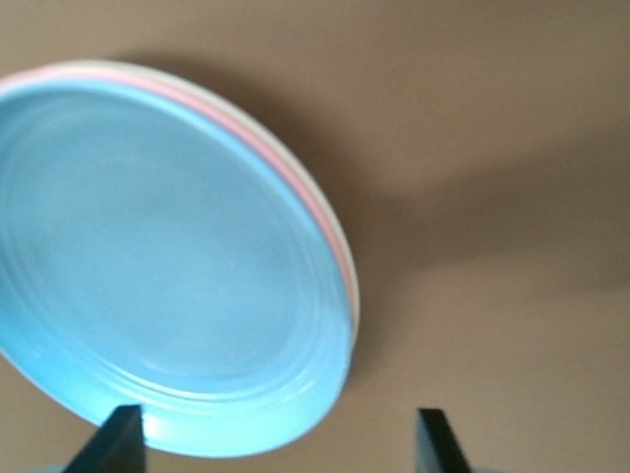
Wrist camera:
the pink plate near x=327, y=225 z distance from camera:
205 mm.
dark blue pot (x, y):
Not in frame.
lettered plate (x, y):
Lettered plate not found.
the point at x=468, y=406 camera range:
275 mm.
